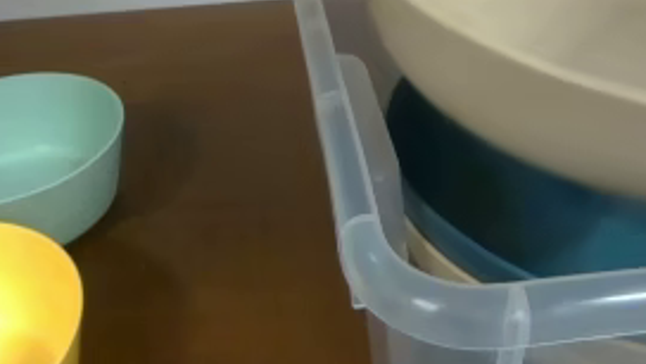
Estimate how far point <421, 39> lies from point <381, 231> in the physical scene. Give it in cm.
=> Straight line: 7.4 cm.
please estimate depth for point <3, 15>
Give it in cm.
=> Somewhere near 60.1 cm.
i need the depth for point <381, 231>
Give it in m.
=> About 0.179 m from the camera.
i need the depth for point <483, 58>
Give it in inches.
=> I'd say 8.3 in.
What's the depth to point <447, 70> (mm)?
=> About 225 mm.
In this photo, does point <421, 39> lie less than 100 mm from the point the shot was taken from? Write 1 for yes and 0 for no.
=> 0
